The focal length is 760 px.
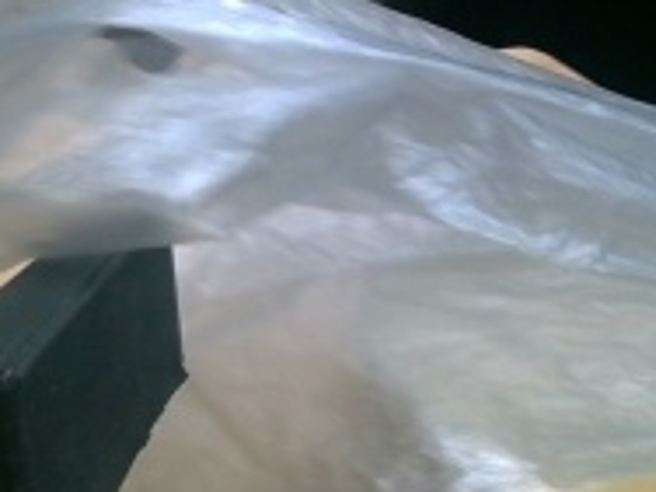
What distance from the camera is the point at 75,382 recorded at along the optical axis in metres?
0.08

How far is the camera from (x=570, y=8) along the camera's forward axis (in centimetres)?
129.9

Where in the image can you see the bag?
(361,162)

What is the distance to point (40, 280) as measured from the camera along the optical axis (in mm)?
82

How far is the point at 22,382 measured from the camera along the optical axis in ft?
0.22

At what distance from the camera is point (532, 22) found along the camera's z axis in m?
1.39

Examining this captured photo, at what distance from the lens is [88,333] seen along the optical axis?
79mm
